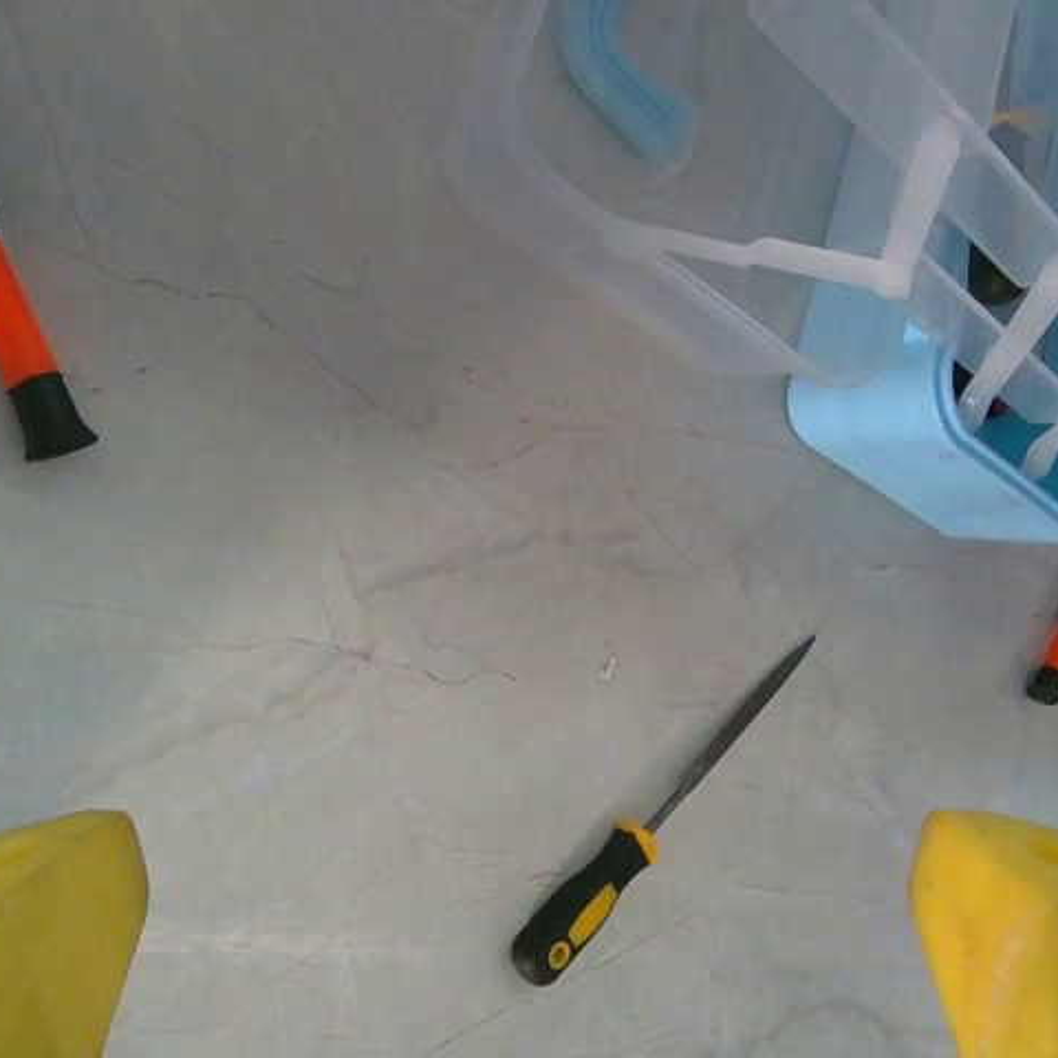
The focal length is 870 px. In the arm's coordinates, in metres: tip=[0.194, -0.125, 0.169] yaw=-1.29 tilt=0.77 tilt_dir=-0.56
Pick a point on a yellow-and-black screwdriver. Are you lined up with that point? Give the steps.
Yellow-and-black screwdriver: at (580, 909)
Going straight down, the gripper lands at: (168, 687)
Offset right in the picture ≈ 0.122 m
Offset up in the picture ≈ -0.080 m
Picture right, in the arm's axes = (cos(yaw), sin(yaw)) = (cos(-1.29), sin(-1.29)) = (0.277, -0.961)
Picture up, in the arm's axes = (-sin(yaw), cos(yaw)) = (0.961, 0.277)
Move = offset right · picture right + offset up · picture up = 0.122 · (0.277, -0.961) + (-0.080) · (0.961, 0.277) = (-0.043, -0.139) m
Goal = tip + move = (0.194, -0.125) + (-0.043, -0.139) = (0.151, -0.264) m
Length of the move = √((-0.043)² + (-0.139)²) = 0.145 m
Lined up (within 0.02 m)? 0.145 ≥ 0.02, so no
